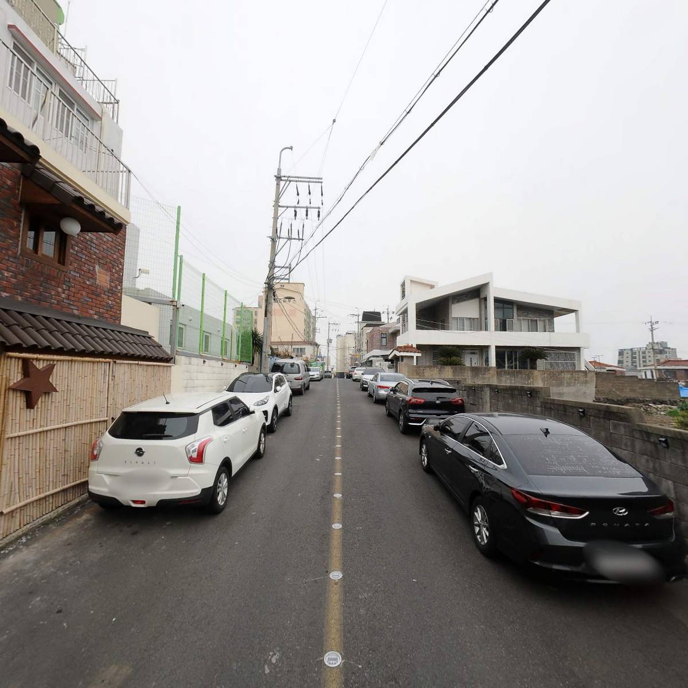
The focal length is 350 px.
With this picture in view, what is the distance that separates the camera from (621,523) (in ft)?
9.79

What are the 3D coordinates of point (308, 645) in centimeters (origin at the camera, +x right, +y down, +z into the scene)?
(-26, 220, 254)

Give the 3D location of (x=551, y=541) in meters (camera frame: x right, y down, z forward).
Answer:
(1.76, 1.68, 2.95)

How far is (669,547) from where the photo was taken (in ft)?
9.77

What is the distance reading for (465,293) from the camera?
35312 millimetres

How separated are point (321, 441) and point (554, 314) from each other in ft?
121

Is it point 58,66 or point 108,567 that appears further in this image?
point 58,66

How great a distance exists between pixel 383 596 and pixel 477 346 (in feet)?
108

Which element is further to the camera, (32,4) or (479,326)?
(479,326)

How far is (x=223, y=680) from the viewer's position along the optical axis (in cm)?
226

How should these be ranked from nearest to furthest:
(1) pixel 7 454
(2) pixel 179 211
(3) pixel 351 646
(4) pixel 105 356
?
(3) pixel 351 646
(1) pixel 7 454
(4) pixel 105 356
(2) pixel 179 211

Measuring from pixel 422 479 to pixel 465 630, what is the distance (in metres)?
3.50

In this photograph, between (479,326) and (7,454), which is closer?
(7,454)

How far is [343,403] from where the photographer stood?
16.6m

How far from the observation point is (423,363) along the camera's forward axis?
34.2m

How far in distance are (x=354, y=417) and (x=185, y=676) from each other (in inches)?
408

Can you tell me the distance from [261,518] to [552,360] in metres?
37.8

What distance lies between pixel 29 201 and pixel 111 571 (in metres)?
6.13

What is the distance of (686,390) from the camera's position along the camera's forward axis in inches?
574

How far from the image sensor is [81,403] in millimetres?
5254

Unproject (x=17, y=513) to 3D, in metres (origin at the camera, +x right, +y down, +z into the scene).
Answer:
(-3.90, 2.03, 4.15)

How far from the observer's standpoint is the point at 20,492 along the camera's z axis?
13.8 feet

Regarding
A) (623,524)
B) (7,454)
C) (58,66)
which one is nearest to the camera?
(623,524)
